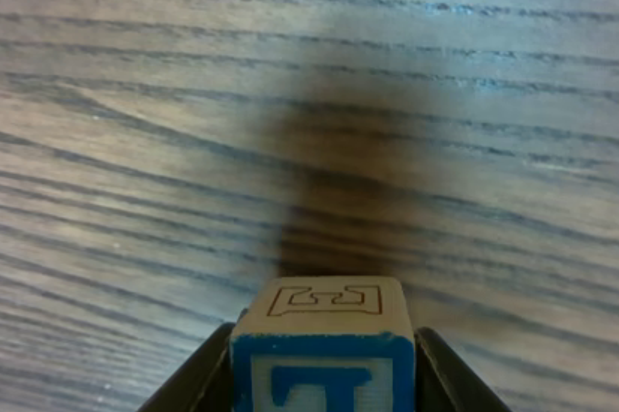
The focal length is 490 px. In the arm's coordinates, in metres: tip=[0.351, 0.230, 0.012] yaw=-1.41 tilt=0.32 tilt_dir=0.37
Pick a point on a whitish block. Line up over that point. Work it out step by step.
Whitish block: at (321, 339)
Where the gripper would land: (324, 353)
Offset right in the image: about 0.001 m
Offset up in the image: about 0.010 m
Image right, in the arm's axes = (cos(yaw), sin(yaw)) = (cos(-1.41), sin(-1.41)) = (0.160, -0.987)
Image up, in the arm's axes = (-sin(yaw), cos(yaw)) = (0.987, 0.160)
Move = offset right * image right + offset up * image up = 0.001 * (0.160, -0.987) + 0.010 * (0.987, 0.160) = (0.010, 0.001) m
Goal = tip + move = (0.351, 0.230) + (0.010, 0.001) = (0.361, 0.231) m
Distance to move = sqrt(0.010^2 + 0.001^2) = 0.010 m
Lined up already (within 0.02 m)? 0.010 < 0.02, so yes
